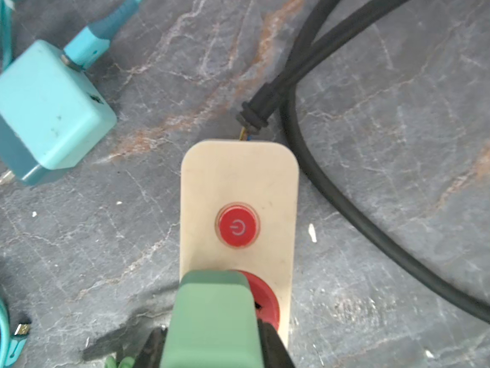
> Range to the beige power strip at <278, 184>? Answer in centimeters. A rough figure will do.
11 cm
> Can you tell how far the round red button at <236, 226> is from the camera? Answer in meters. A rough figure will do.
0.11 m
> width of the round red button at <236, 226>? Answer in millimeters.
18 mm
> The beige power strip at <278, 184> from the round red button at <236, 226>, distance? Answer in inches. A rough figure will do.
1 in
